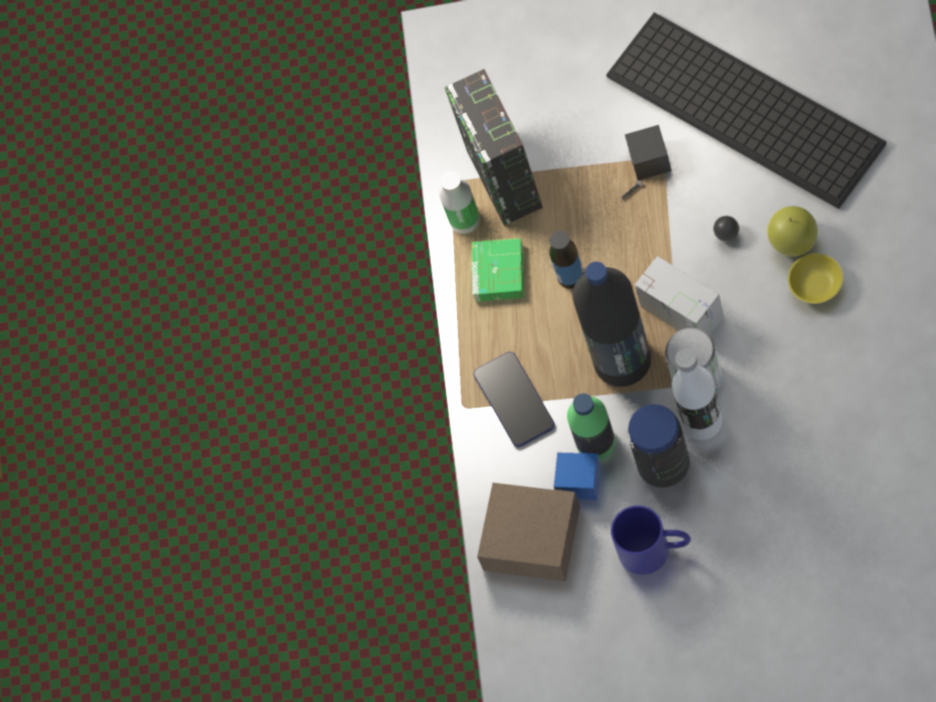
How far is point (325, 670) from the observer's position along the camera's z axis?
6089mm

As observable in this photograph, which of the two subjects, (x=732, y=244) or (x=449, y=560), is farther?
(x=449, y=560)

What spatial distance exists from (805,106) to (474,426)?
2.333 ft

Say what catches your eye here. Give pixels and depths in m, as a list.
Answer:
- mug (643, 539): 5.282 m
- bottle (590, 426): 5.253 m

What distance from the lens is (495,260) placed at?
17.990ft

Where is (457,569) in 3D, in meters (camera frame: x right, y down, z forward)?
(-0.018, 0.370, 6.127)

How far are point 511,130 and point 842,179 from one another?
0.515 metres

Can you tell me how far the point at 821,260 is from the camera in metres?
5.408

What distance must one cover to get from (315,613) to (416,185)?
82.2cm

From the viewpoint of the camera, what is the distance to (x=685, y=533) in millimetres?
5210

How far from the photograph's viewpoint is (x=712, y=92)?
5554 millimetres

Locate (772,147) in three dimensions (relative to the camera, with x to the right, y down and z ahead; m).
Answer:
(0.464, -0.310, 5.498)

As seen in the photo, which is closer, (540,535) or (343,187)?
(540,535)

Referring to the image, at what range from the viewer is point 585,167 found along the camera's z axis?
218.67 inches

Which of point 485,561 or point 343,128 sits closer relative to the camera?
point 485,561

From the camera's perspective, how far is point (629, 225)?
5501 mm

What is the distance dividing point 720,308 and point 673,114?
0.357 metres

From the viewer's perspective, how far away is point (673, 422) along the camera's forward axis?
17.063 feet
